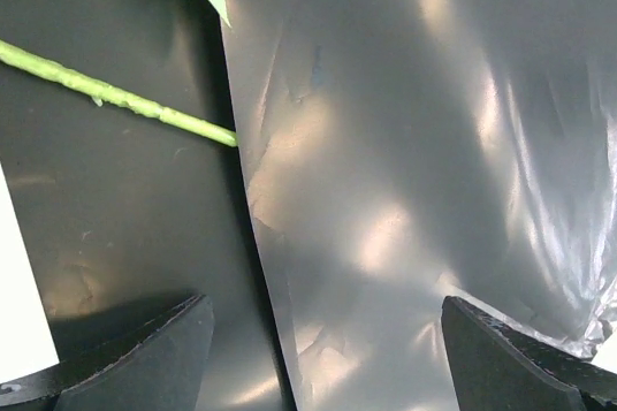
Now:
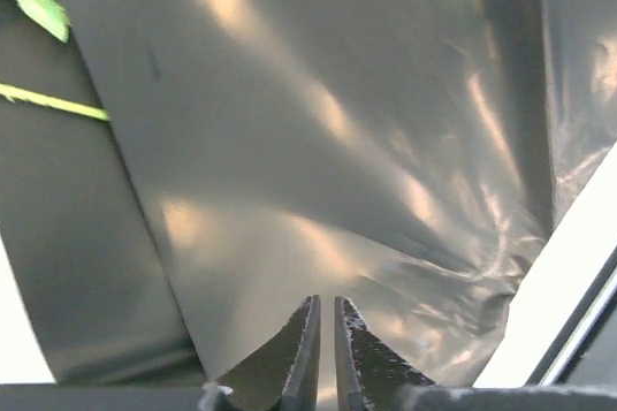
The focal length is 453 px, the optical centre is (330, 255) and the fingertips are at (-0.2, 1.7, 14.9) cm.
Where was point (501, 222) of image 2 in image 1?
[603, 288]
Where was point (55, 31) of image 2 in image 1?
out of view
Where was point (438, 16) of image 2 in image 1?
out of view
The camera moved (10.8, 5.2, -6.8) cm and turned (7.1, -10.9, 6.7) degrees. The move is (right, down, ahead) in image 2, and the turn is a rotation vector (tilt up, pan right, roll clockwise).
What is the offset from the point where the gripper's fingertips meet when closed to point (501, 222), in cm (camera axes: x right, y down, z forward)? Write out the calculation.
Match in image 1: (603, 288)
Lens distortion: small
Without the rotation = (603, 288) rotated by (-7.1, 10.9, -6.7) degrees = (749, 311)
Disparity in x = 749 - 501 = 248 px
Pixels from centre = 749 - 330 = 419 px
Depth = (focal length * move right - pixels from centre * move ahead) / disparity = (453 * 10.8 - 419 * (-6.8)) / 248 = (4892.4 - (-2849.2)) / 248 = 7741.6 / 248 = 31.2 cm
Right of the camera = (x - centre x) * depth / focal length = (501 - 330) * 31.2 / 453 = 11.8 cm
Down from the camera = (y - centre y) * depth / focal length = (222 - 255) * 31.2 / 453 = -2.3 cm
From the fingertips = (right, down, depth) - fingertips = (11.8, -2.3, 31.2) - (-0.2, 1.7, 14.9) = (12.0, -4.0, 16.3) cm
If I closed now, would that point be between the fingertips? no
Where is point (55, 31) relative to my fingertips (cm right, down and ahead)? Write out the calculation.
Match in image 1: out of view, so can't triangulate
Estimated depth: about 19.5 cm
Right of the camera: about -12.0 cm
Down from the camera: about -9.8 cm
From the fingertips = (right, down, depth) - fingertips = (-12.0, -9.8, 19.5) - (-0.2, 1.7, 14.9) = (-11.8, -11.5, 4.6) cm
If I closed now, would that point be between the fingertips? no
